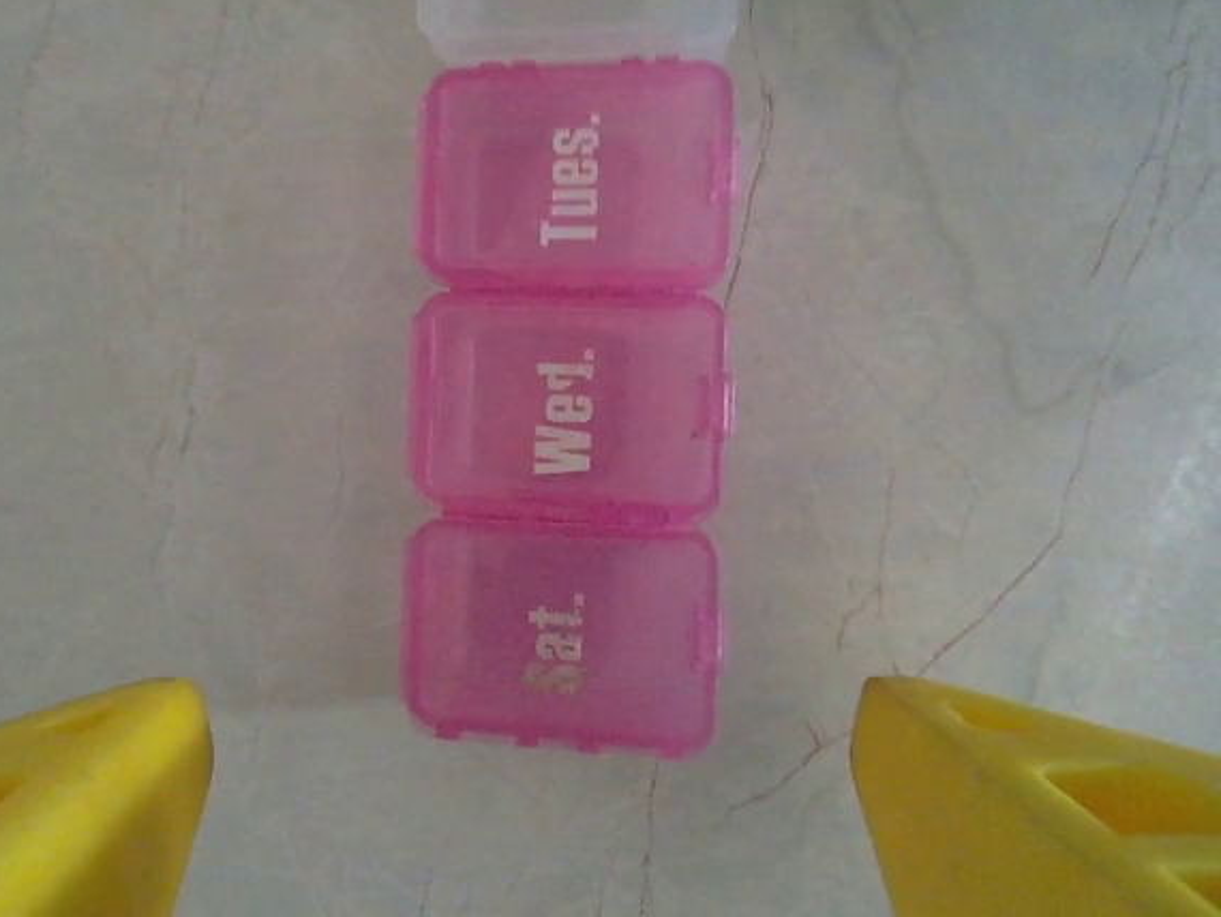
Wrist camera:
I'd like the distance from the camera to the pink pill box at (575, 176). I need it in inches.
4.1 in
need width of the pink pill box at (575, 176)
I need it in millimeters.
39 mm
